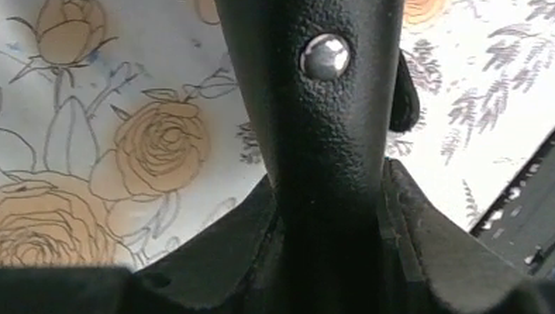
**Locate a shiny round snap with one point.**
<320, 58>

